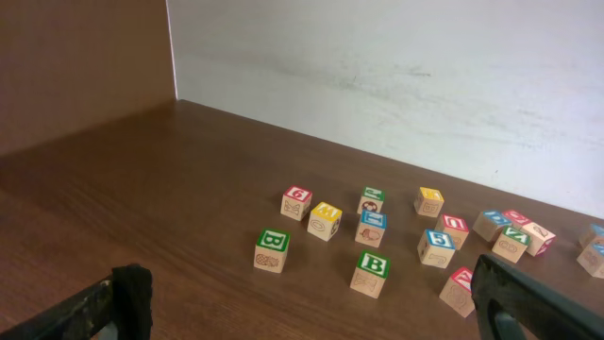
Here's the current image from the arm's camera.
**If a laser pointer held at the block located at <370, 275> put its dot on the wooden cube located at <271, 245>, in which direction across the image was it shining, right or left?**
Left

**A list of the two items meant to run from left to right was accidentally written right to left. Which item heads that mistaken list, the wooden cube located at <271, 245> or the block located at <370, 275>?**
The block

